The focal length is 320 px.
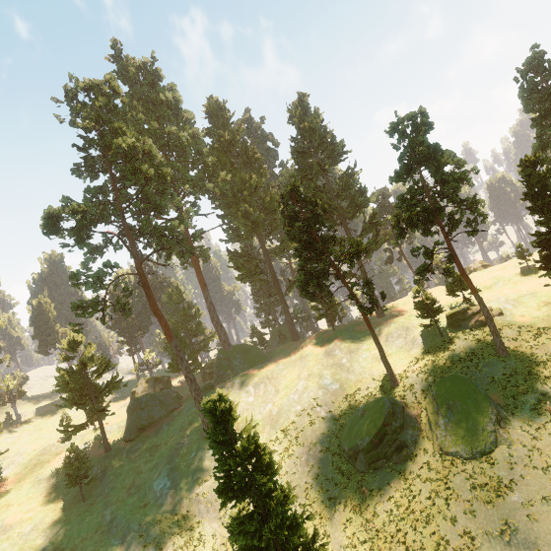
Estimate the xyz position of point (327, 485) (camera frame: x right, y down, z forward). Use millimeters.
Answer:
(4623, 18657, 29218)

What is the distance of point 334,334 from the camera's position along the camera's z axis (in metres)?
48.0

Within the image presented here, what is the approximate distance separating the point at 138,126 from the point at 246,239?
2737cm

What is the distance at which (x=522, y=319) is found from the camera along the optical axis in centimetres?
3306

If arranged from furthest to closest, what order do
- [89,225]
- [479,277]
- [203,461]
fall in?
[479,277], [89,225], [203,461]

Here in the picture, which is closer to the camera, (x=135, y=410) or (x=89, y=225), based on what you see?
(x=89, y=225)

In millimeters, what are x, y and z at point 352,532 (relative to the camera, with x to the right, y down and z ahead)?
(5660, 18981, 24456)

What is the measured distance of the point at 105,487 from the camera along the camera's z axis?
120ft

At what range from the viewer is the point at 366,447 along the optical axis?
27.1 meters

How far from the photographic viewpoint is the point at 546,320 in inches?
1240

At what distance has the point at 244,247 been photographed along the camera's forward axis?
7038 centimetres

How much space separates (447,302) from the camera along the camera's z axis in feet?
140

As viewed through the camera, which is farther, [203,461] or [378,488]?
[203,461]

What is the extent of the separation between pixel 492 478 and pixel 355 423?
439 inches

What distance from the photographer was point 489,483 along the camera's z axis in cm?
2166

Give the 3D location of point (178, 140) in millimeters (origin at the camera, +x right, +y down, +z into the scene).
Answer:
(-15771, -22090, 50006)

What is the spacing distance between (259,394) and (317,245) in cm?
2304

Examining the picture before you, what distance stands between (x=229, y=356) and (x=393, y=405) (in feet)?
103

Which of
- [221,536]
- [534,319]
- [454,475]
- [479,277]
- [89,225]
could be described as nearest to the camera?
[454,475]

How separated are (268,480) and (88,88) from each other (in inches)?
1915

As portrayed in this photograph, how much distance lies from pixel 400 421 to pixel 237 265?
3434 centimetres

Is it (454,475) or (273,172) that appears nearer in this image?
(454,475)

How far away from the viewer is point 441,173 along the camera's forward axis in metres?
30.2
